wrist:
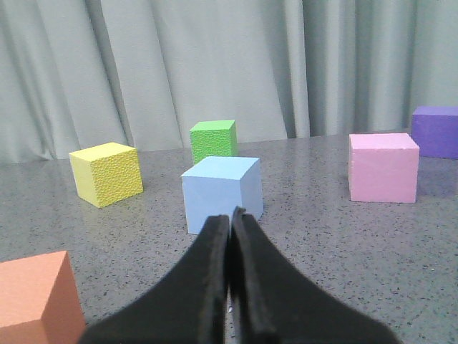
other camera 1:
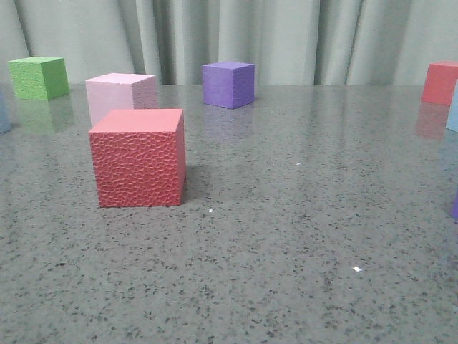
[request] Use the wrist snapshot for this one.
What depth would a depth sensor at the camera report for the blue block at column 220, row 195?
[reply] 0.318 m
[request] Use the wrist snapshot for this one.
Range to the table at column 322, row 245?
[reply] 0.305 m
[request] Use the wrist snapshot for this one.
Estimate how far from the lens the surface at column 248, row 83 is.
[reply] 0.622 m
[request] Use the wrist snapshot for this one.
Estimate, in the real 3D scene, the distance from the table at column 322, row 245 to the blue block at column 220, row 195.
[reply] 0.098 m
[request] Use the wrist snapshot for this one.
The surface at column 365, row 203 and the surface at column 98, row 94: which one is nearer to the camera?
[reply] the surface at column 365, row 203
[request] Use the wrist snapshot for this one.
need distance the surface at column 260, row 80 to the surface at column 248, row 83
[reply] 0.022 m
